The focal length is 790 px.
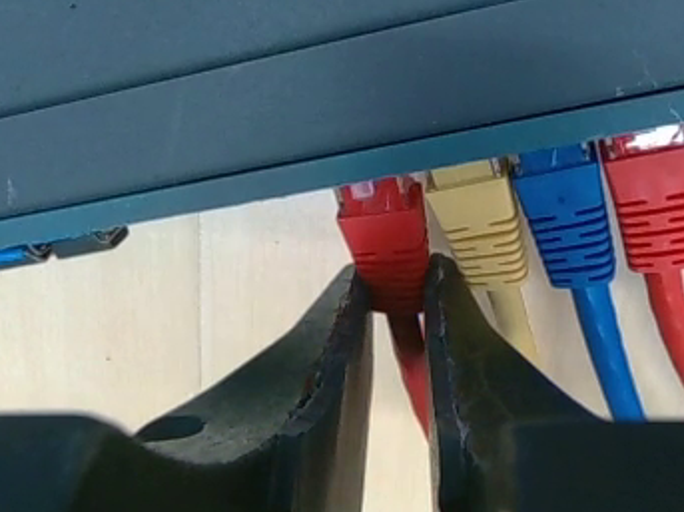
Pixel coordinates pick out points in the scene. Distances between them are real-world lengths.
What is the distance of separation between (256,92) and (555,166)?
0.155 feet

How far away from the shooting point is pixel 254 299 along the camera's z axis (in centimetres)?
17.7

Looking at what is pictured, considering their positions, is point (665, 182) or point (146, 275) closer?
point (665, 182)

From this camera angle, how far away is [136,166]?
0.121 m

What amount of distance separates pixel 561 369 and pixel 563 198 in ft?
0.192

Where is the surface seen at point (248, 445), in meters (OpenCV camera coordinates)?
(-0.008, 0.016, 0.068)

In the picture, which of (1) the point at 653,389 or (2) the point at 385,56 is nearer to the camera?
(2) the point at 385,56

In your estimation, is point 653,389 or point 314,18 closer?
point 314,18

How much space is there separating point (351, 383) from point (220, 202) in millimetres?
36

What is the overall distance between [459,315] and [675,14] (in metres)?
0.050

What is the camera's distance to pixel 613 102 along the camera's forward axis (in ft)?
0.332

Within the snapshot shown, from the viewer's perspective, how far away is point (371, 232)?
0.132 meters

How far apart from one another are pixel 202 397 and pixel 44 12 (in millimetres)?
60

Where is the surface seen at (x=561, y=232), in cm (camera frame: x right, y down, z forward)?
(3.6, -0.4, 12.8)

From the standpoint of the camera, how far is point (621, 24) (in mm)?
94

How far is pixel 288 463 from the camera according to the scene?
6.4cm

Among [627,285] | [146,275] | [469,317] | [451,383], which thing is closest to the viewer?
[451,383]

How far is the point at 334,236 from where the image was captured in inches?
6.47

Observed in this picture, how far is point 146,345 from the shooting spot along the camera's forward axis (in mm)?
189

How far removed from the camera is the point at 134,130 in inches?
4.61

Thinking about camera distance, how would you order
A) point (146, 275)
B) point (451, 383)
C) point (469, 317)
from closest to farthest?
1. point (451, 383)
2. point (469, 317)
3. point (146, 275)

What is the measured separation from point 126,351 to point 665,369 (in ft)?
0.397

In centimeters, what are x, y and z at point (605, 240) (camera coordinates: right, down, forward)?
(4.3, -0.3, 12.7)
